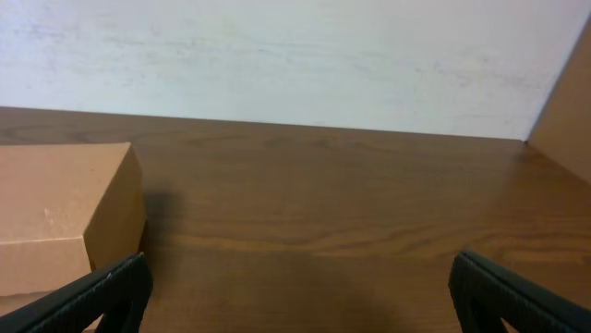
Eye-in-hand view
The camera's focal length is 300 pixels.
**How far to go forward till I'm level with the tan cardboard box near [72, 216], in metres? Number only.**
0.092

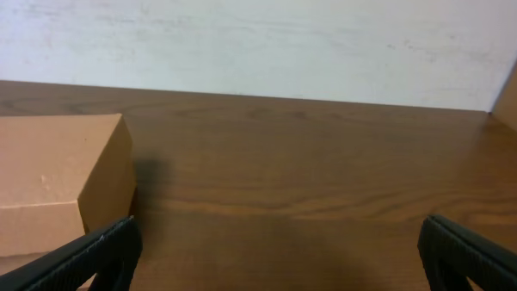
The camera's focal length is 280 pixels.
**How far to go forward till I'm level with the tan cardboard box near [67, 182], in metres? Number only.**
0.093

